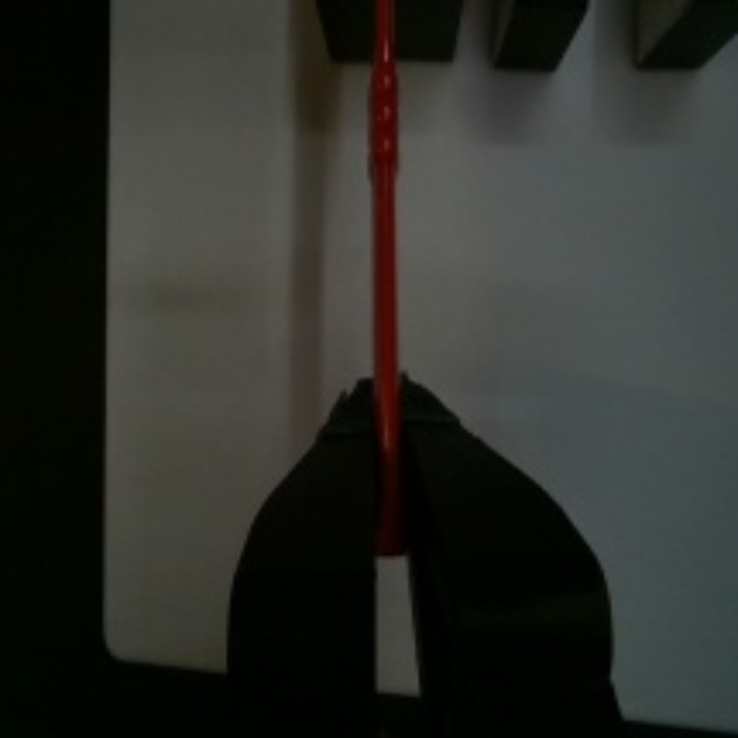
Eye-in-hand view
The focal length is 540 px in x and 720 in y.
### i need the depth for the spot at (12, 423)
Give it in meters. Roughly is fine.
0.18

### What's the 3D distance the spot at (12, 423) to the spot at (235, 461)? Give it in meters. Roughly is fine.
0.08

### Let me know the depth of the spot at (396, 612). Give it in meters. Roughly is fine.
0.17

